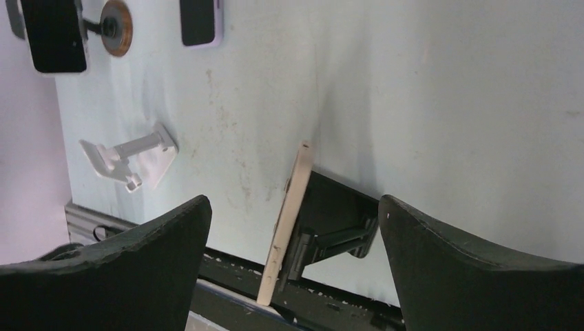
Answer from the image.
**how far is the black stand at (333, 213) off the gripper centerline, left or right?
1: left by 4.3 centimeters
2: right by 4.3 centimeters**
2: right by 4.3 centimeters

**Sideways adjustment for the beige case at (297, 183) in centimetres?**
right by 0.3 centimeters

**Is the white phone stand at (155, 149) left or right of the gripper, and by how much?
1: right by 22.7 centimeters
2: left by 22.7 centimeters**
2: left by 22.7 centimeters

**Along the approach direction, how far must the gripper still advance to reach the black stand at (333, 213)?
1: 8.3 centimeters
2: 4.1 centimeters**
1: 8.3 centimeters

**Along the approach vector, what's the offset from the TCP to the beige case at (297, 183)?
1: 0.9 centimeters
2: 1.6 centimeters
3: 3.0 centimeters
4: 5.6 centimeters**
4: 5.6 centimeters

